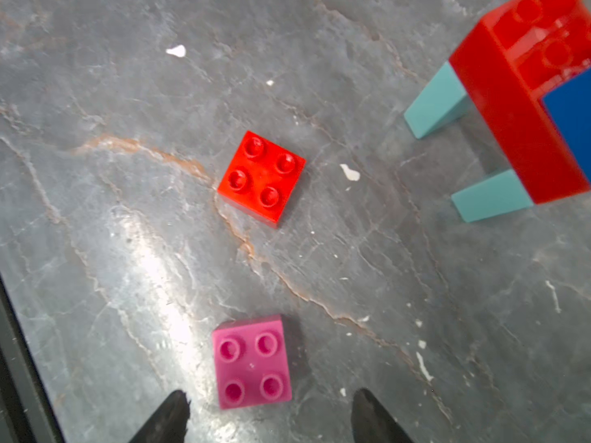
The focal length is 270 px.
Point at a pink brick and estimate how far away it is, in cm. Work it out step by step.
Pixel: (250, 351)
Edge pixels: (215, 367), (286, 357)
Apparent size = sqrt((286 - 215)**2 + (367 - 357)**2) = 72 px
Actual size ~ 3.1 cm
Depth = focal length * actual size / apparent size = 270 * 3.1 / 72 = 11.6 cm
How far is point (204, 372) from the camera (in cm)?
13.7
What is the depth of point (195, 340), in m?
0.139
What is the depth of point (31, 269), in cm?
14.5
